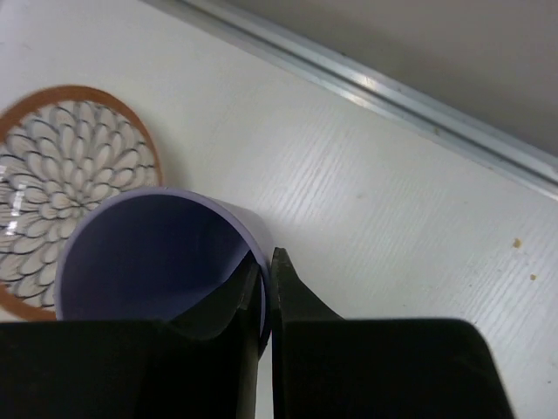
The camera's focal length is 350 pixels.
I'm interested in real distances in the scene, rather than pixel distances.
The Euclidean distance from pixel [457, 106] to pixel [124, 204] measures 26 cm.
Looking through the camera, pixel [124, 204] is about 14 cm away.
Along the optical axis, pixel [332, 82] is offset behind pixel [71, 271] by 16 cm.
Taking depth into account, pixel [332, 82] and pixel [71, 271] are 24 cm apart.
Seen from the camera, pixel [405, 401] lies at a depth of 3 cm.
